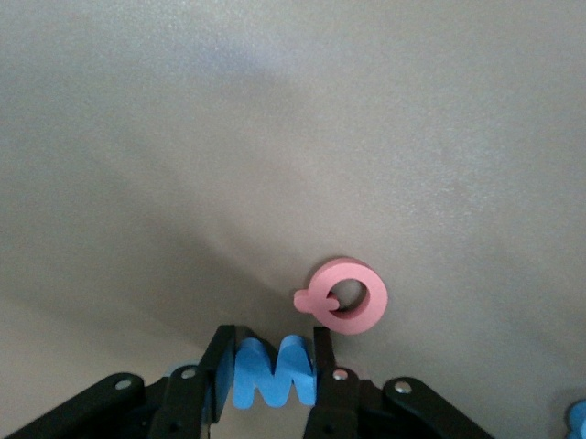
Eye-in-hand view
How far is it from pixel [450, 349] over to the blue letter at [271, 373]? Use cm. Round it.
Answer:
8cm
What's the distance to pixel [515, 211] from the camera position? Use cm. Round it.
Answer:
15cm
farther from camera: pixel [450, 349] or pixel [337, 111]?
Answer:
pixel [450, 349]
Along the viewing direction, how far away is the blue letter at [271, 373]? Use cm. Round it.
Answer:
15cm
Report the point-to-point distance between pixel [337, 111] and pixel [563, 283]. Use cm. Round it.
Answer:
12cm
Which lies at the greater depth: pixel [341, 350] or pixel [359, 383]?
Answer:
pixel [341, 350]
